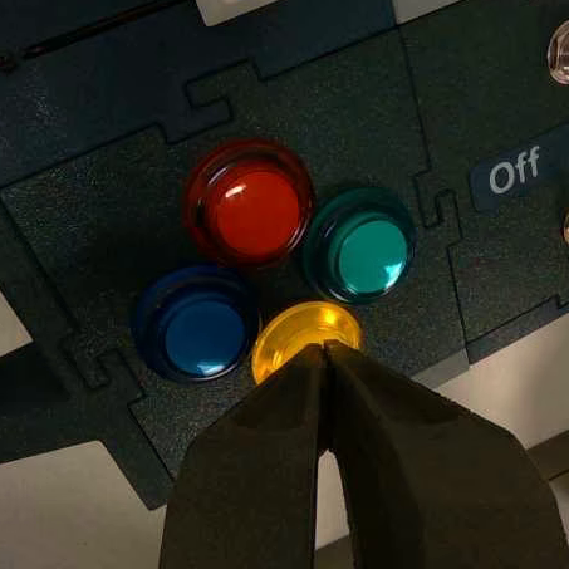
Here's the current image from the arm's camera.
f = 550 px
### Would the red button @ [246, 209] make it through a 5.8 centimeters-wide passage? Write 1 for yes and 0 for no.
1

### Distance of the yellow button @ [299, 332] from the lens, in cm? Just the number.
14.4

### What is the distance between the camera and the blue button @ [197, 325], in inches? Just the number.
5.1

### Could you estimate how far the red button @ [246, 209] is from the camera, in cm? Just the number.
12.3

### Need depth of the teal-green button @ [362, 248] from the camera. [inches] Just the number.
5.4

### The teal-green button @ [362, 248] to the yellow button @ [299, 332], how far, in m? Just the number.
0.028

